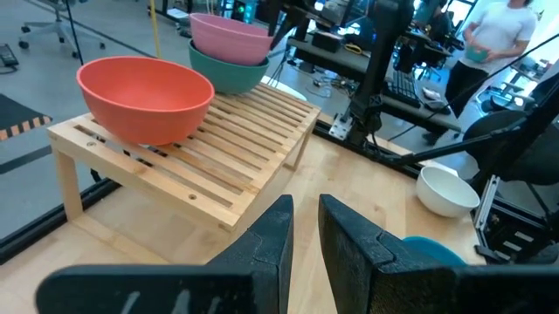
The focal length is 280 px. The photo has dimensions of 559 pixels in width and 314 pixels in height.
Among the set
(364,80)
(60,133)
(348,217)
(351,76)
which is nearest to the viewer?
(348,217)

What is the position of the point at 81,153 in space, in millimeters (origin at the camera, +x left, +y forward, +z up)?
(232, 324, 7)

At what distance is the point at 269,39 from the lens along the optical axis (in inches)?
18.71

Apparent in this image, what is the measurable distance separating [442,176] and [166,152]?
2.344 feet

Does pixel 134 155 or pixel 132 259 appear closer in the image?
pixel 134 155

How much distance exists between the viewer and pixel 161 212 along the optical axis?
0.482 meters

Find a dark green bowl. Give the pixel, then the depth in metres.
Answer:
[229, 74], 0.478 metres

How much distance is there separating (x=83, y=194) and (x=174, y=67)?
252mm

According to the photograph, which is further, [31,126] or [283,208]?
[31,126]

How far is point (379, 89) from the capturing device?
0.765 metres

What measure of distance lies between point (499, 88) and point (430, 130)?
364.2cm

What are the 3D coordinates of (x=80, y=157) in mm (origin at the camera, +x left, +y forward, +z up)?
(235, 328, 3)

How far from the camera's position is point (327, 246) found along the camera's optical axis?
0.089m

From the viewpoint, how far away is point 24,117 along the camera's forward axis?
1.805 metres

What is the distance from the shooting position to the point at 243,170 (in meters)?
0.367

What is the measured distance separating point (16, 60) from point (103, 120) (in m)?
2.891

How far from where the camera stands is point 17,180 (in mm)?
1435

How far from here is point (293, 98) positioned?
1.981 feet
